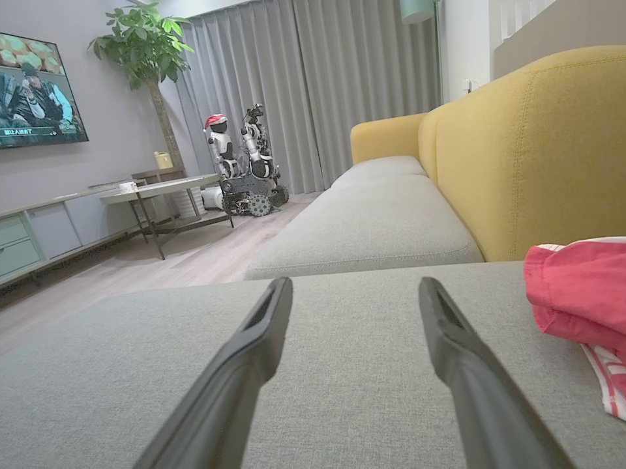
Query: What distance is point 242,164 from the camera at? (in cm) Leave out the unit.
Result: 356.9
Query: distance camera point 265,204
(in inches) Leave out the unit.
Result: 120.4
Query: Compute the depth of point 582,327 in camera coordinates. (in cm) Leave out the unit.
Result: 22.0
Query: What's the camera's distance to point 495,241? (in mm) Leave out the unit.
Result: 619
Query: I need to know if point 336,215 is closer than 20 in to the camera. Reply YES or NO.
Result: NO
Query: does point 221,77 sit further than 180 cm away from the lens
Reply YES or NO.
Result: YES
